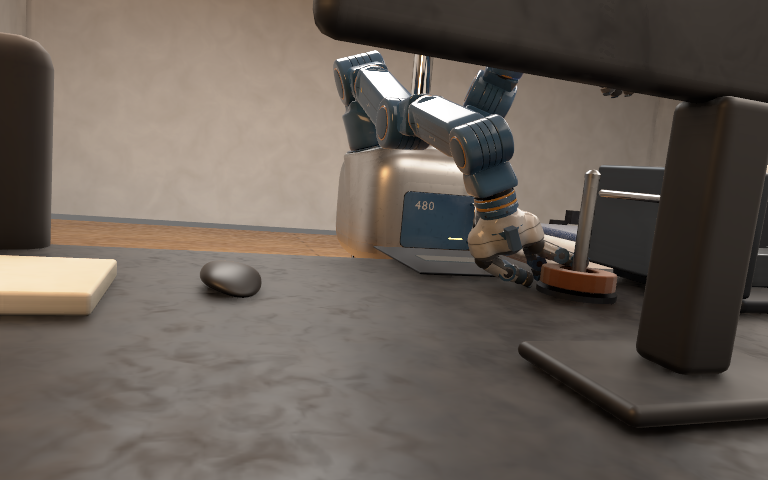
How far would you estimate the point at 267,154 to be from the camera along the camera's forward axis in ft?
23.220

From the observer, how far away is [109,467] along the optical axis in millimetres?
260

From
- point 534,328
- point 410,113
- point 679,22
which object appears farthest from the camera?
point 410,113

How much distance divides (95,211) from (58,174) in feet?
1.866

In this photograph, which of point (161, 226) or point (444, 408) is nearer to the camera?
point (444, 408)

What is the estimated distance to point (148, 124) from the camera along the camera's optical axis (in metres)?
6.588

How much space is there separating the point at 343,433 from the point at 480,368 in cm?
16.6

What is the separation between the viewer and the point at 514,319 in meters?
0.617

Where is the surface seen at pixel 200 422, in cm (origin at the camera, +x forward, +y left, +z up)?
(31.1, 10.5, -10.4)

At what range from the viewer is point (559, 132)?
8.392 m

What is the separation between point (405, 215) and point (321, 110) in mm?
6251

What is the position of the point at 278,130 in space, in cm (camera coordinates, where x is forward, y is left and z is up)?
(707.5, 136.6, 141.8)

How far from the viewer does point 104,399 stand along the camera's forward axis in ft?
1.074

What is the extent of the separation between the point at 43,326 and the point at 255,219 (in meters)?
6.868

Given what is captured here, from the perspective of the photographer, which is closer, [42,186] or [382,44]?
[382,44]

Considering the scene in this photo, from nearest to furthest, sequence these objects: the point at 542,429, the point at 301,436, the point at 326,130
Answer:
the point at 301,436
the point at 542,429
the point at 326,130

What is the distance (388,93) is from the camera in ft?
3.501

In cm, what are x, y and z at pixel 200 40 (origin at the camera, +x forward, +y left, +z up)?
(662.6, 222.5, 241.9)

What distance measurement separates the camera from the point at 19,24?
230.25 inches

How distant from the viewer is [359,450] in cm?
29.8

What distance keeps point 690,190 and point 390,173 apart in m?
0.855

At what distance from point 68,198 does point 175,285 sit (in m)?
6.807

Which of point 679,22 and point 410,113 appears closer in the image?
point 679,22
